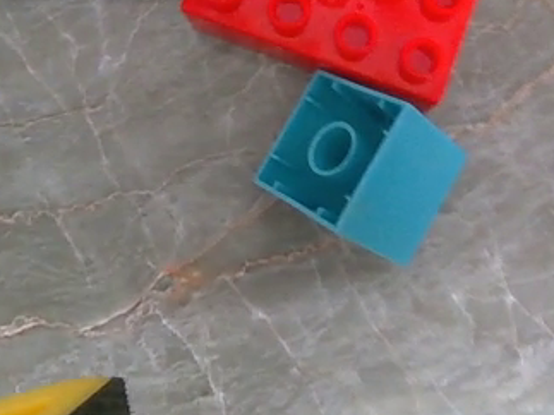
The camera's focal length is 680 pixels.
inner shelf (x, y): not in this picture
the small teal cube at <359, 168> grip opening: 4.1 centimetres
